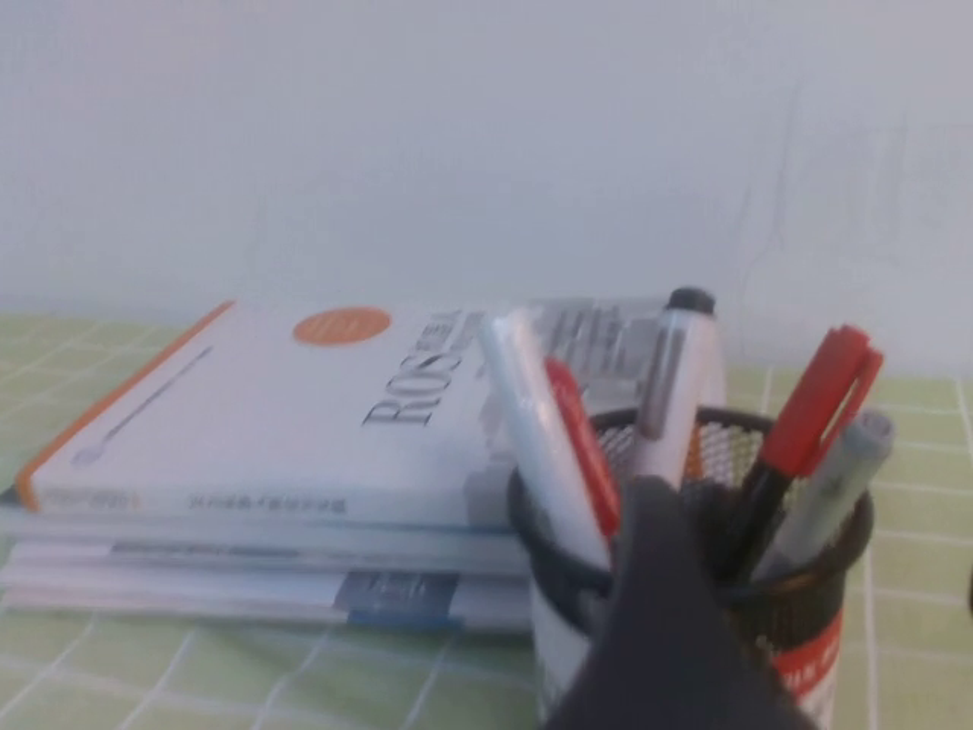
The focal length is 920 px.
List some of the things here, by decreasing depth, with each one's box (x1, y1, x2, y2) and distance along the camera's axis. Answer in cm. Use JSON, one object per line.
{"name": "white book", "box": [17, 300, 661, 532], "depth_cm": 38.9}
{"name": "white book", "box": [0, 543, 529, 631], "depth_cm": 34.2}
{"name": "white marker", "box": [631, 287, 722, 491], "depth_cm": 26.9}
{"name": "red marker", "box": [544, 357, 620, 538], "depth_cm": 24.6}
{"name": "red marker", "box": [716, 325, 883, 581], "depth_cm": 24.5}
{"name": "white marker", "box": [479, 310, 610, 569], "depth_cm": 23.9}
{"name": "gray marker", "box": [751, 411, 894, 581], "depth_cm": 20.4}

